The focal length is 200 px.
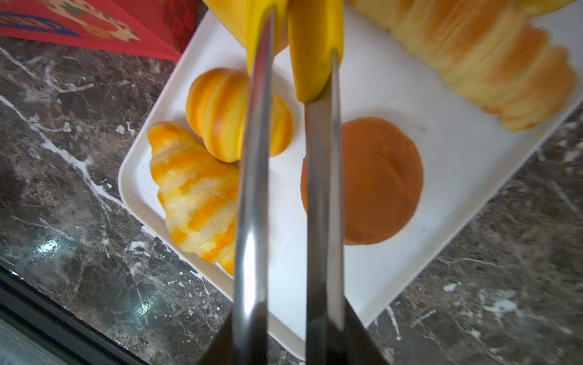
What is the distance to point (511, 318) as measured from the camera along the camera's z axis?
185 millimetres

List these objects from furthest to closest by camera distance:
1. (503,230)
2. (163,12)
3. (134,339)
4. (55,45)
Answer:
(134,339) → (55,45) → (503,230) → (163,12)

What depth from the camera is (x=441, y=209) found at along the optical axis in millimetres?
179

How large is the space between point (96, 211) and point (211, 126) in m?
0.186

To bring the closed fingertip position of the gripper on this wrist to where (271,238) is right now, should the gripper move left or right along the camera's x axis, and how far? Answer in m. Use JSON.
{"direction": "left", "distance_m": 0.019}

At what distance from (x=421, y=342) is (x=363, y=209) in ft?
0.517

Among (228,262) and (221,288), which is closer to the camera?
(228,262)

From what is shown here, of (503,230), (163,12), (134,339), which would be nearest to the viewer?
(163,12)

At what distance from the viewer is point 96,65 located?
20.4 centimetres

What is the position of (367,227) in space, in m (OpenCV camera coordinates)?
(0.056, 0.031, 0.148)

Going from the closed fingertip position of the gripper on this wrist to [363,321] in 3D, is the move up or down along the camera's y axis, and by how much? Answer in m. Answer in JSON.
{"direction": "down", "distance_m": 0.073}

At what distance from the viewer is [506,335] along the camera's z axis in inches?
7.39

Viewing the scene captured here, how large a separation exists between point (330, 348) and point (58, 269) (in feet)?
1.114

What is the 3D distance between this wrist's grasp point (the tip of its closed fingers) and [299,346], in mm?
152

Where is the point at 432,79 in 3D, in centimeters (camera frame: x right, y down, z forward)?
(11.8, -7.8, 16.9)

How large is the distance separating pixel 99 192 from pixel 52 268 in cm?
11.3

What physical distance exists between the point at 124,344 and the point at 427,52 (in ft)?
1.352

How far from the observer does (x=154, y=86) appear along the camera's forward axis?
200 millimetres

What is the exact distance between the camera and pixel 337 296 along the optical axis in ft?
0.216

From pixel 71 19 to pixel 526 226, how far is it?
403mm

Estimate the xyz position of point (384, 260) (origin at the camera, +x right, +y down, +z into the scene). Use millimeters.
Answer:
(88, 69, 190)

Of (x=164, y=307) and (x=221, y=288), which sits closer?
(x=221, y=288)

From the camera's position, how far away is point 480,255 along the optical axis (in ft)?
0.599

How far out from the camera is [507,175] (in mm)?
164

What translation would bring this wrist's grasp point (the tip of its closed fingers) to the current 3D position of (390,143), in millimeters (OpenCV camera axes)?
(69, -75, 47)

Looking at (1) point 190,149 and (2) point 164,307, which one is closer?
(1) point 190,149

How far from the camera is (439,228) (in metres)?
0.181
